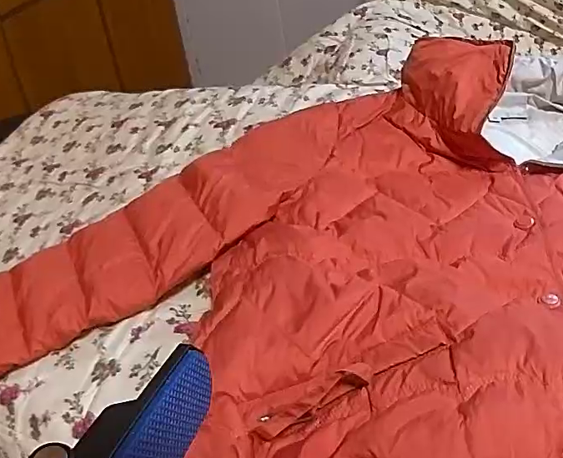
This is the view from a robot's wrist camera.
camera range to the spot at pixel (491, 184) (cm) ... 41
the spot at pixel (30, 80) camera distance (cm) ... 124
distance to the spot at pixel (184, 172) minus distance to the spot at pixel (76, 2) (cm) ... -84
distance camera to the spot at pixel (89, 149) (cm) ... 68
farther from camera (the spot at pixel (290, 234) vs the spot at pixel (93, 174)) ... spot at pixel (93, 174)
